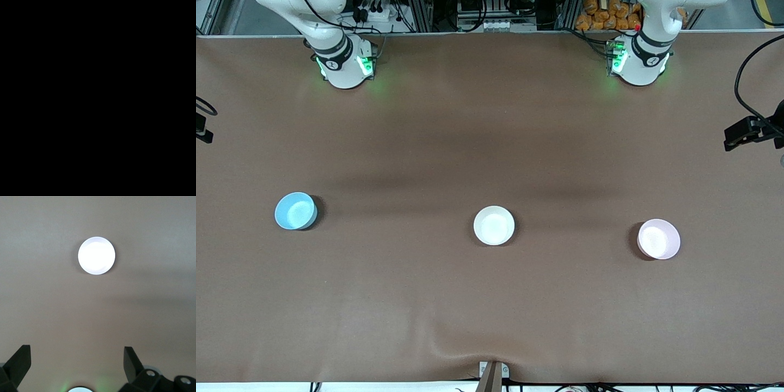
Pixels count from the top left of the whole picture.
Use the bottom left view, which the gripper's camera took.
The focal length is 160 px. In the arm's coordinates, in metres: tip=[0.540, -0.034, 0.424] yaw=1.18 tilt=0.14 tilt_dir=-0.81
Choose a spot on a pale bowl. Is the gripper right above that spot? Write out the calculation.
Pale bowl: pixel (96, 255)
Where the gripper would land: (91, 287)
Error right in the picture ≈ 0.019 m
Error up in the picture ≈ 0.113 m
Picture right, in the arm's axes = (cos(yaw), sin(yaw)) = (cos(1.18), sin(1.18)) = (0.381, 0.925)
Picture up, in the arm's axes = (-sin(yaw), cos(yaw)) = (-0.925, 0.381)
Move = error right · picture right + error up · picture up = 0.019 · (0.381, 0.925) + 0.113 · (-0.925, 0.381) = (-0.097, 0.061) m
New position = tip + move = (0.540, -0.034) + (-0.097, 0.061) = (0.443, 0.027) m
Length of the move = √((-0.097)² + 0.061²) = 0.115 m
Lined up (within 0.02 m)? 0.115 ≥ 0.02, so no
